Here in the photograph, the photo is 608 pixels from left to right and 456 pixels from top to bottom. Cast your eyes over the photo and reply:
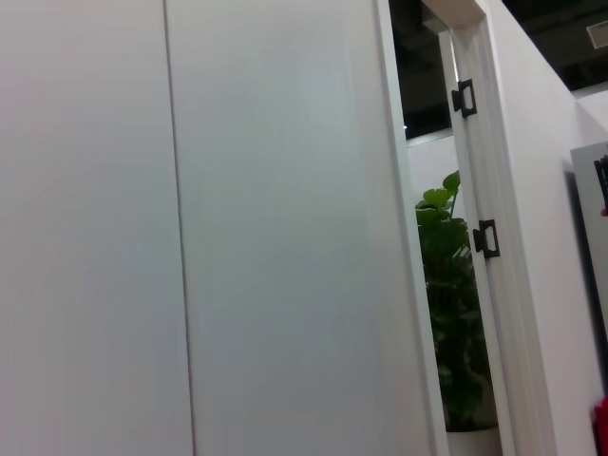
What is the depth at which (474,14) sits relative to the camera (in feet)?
6.035

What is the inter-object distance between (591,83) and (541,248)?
410.5cm

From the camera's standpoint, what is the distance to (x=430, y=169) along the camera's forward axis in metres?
3.735

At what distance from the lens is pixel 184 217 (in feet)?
1.943

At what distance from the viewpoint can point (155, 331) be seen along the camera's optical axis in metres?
0.538

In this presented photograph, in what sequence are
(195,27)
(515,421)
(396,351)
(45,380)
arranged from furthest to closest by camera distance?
(515,421) > (396,351) > (195,27) > (45,380)

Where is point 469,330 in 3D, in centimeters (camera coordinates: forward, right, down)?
(279.5, 76.9, 48.8)

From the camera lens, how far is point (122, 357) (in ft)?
1.650

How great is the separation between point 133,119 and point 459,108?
4.958 ft

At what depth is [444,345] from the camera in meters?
2.813

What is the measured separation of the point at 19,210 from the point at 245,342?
0.961 ft

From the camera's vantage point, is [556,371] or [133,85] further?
[556,371]

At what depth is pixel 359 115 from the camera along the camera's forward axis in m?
0.988

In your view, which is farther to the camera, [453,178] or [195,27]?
[453,178]

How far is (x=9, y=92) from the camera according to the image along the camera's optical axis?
1.457ft

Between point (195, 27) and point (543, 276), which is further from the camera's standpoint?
point (543, 276)

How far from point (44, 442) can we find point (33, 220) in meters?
0.166

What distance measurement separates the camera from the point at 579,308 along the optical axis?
2.356 metres

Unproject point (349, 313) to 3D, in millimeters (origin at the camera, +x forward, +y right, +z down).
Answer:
(869, 58, 127)

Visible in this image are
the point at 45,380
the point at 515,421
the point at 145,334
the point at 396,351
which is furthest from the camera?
the point at 515,421

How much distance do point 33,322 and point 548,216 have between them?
6.610 ft

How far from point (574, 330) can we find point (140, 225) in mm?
2063

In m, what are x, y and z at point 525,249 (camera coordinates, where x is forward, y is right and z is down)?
(1.796, 0.668, 0.062)
